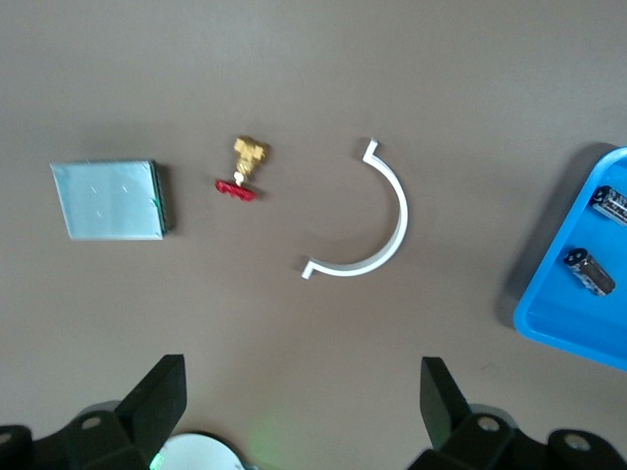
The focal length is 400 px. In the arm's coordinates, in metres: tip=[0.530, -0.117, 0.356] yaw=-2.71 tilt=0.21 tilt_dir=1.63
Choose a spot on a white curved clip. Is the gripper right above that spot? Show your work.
White curved clip: at (369, 264)
Where the gripper would land: (341, 194)
Gap right in the image ~ 0.036 m
Gap up in the image ~ -0.087 m
Image right, in the arm's axes = (cos(yaw), sin(yaw)) = (cos(-2.71), sin(-2.71)) = (-0.908, -0.418)
Image up, in the arm's axes = (-sin(yaw), cos(yaw)) = (0.418, -0.908)
Move = gap right * image right + gap up * image up = 0.036 * (-0.908, -0.418) + (-0.087) * (0.418, -0.908) = (-0.069, 0.064) m
Goal = tip + move = (0.530, -0.117) + (-0.069, 0.064) = (0.461, -0.053) m
Length of the move = sqrt((-0.069)**2 + 0.064**2) = 0.094 m
Lined up (within 0.02 m)? 0.094 >= 0.02, so no
